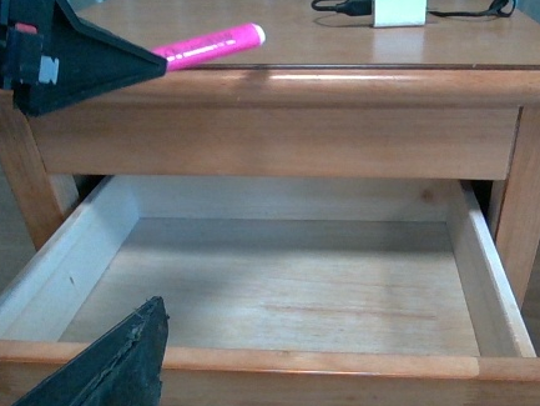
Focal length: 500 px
How much larger is the depth of the white charger block at pixel [399, 3] than that of the pink marker at pixel [211, 45] (centimetres)?
Answer: 12.6 cm
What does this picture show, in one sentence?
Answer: A dark robotic gripper holds a bright pink marker above an open, empty drawer in a wooden piece of furniture, with a white box and black cables on top.
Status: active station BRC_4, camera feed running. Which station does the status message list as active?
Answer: BRC_4
Is the drawer at pixel [283, 279] set back farther from the camera than the surface at [294, 164]?
Answer: yep
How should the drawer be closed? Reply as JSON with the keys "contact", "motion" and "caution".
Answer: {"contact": "middle of the drawer's front panel", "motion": "push straight in, gently and evenly", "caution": "keep the gripper's fingers clear of the gap as it closes"}
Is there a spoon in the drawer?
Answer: No, there isn't.
